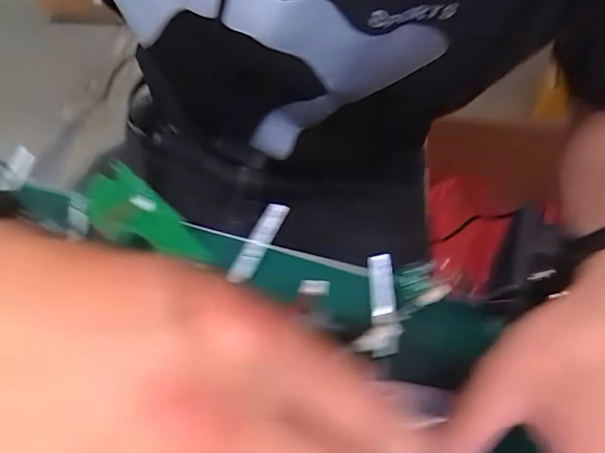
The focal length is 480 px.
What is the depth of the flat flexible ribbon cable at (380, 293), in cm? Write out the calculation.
Endpoints: (379, 254), (384, 323)
True span ≈ 4.5 cm
Span in pixels = sqrt((384 - 379)^2 + (323 - 254)^2) = 69 px
Distance from the camera = focal length * true span / span in pixels = 480 * 4.5 / 69 = 31.3 cm
